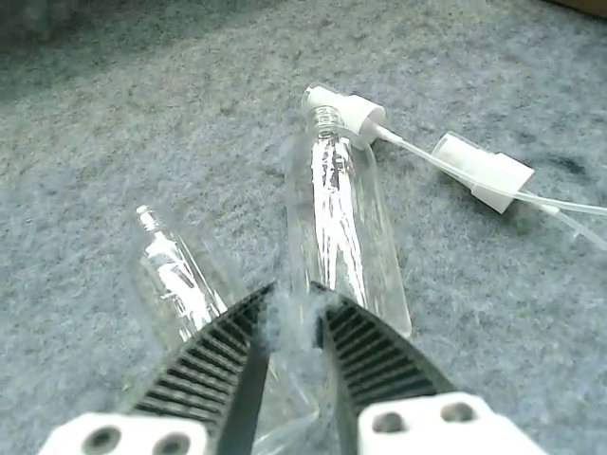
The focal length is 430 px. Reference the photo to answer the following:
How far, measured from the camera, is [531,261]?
0.605 feet

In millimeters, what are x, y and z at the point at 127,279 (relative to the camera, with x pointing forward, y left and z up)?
(201, 82, -24)

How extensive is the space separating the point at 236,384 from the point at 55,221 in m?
0.18

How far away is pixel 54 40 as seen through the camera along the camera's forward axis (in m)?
0.30

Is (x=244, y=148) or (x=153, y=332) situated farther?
(x=244, y=148)

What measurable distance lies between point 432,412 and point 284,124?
18.7 centimetres

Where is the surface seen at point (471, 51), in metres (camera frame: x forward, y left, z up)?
(0.249, -0.098, 0.102)

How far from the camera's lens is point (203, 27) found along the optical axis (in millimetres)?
290

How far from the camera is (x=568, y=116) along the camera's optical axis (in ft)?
0.72

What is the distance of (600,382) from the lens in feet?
0.52

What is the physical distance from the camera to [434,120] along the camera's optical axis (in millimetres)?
227

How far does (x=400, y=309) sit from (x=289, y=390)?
2.19 inches

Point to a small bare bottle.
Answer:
[174,275]

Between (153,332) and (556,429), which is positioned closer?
(556,429)

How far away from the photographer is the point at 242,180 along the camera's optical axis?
222mm

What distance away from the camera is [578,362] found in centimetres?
16.3

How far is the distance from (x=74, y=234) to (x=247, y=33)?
16.5 centimetres

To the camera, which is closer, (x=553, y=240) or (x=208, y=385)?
(x=208, y=385)
